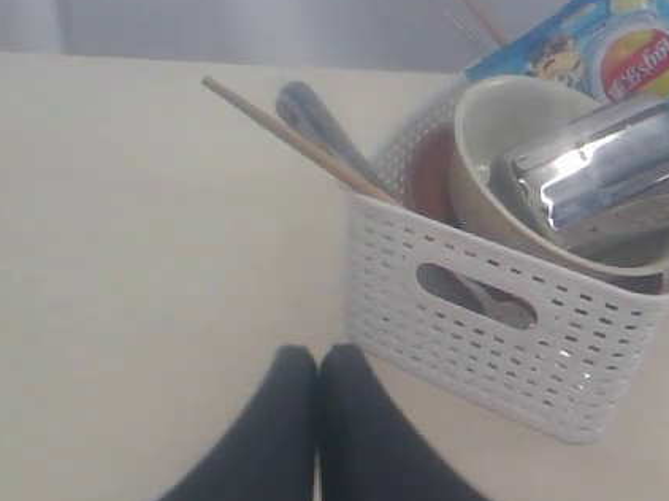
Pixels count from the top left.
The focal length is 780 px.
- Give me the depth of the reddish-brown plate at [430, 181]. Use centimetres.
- Roughly 37.6 cm
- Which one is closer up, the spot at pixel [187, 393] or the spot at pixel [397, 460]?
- The spot at pixel [397, 460]
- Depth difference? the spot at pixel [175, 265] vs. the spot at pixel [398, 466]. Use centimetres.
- Roughly 37.4 cm
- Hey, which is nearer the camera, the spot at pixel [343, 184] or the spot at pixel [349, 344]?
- The spot at pixel [343, 184]
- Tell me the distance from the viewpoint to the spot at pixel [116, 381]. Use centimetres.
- Roughly 38.1 cm
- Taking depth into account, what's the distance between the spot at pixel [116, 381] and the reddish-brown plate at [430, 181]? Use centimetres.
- Roughly 18.0 cm
